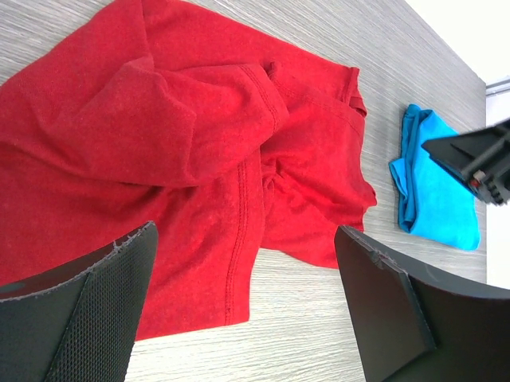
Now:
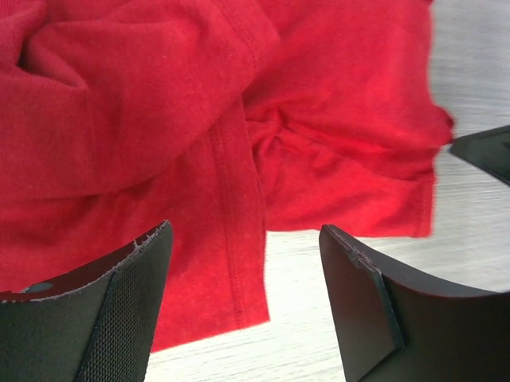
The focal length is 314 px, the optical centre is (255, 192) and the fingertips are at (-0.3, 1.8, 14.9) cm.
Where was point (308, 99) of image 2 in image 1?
[297, 157]
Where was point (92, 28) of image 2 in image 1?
[179, 78]
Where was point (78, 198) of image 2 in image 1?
[148, 188]
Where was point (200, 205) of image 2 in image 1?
[224, 214]
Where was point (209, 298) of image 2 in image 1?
[207, 294]
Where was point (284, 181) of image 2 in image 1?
[273, 210]
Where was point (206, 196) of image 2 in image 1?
[229, 208]
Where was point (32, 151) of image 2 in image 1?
[152, 145]
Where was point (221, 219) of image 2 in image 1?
[237, 226]
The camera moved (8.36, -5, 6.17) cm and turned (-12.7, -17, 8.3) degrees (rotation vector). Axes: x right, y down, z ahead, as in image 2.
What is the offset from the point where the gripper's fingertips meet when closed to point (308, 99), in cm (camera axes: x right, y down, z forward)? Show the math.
Same point in image 1: (297, 157)
Lens distortion: small
Corrected for the turn = (297, 157) rotated by (12.7, 17, -8.3) degrees = (392, 62)
Parallax in x = 392 - 308 = 84 px
Pixels from centre = 392 - 255 = 137 px
Depth = (focal length · move right - pixels from centre · move ahead) / parallax = (314 · 8.36 - 137 · 6.17) / 84 = (2625.04 - 845.29) / 84 = 1779.75 / 84 = 21.2 cm
Right of the camera = (x - centre x) · depth / focal length = (308 - 255) · 21.2 / 314 = 3.6 cm
Down from the camera = (y - centre y) · depth / focal length = (99 - 192) · 21.2 / 314 = -6.3 cm
From the fingertips = (right, down, depth) - fingertips = (3.6, -6.3, 21.2) - (-0.3, 1.8, 14.9) = (3.9, -8.1, 6.3) cm
Between the fingers? no
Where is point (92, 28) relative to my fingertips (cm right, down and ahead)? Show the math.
Same point in image 1: (179, 78)
Lens distortion: small
Corrected for the turn = (179, 78) rotated by (12.7, 17, -8.3) degrees = (249, 4)
Parallax in x = 249 - 92 = 157 px
Pixels from centre = 249 - 255 = -6 px
Depth = (focal length · move right - pixels from centre · move ahead) / parallax = (314 · 8.36 - (-6) · 6.17) / 157 = (2625.04 - (-37.02)) / 157 = 2662.06 / 157 = 17.0 cm
Right of the camera ≈ -9.0 cm
Down from the camera ≈ -9.1 cm
From the fingertips = (right, down, depth) - fingertips = (-9.0, -9.1, 17.0) - (-0.3, 1.8, 14.9) = (-8.7, -10.9, 2.1) cm
Between the fingers? no
